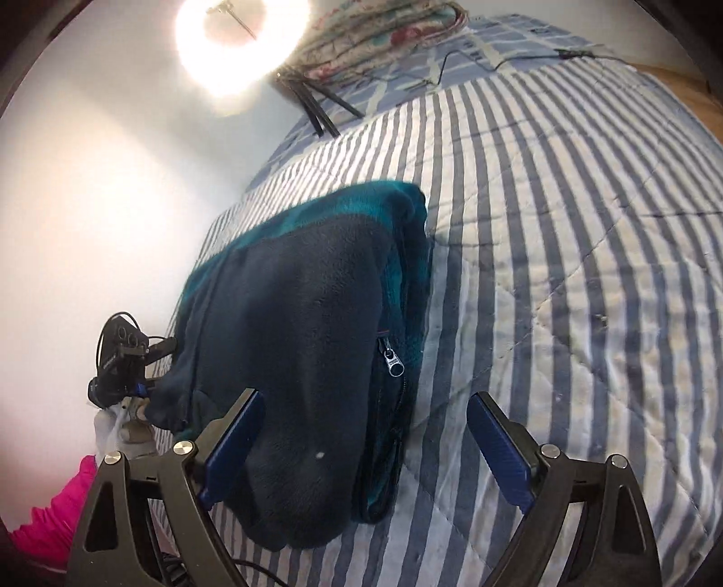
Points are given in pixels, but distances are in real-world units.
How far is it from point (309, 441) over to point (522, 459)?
Straight line: 8.1 cm.
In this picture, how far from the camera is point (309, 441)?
Looks like 10.4 cm.
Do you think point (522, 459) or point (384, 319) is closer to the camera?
Point (522, 459) is closer.
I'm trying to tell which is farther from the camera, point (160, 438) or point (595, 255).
Farther: point (160, 438)
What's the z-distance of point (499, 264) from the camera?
About 15.9 cm.
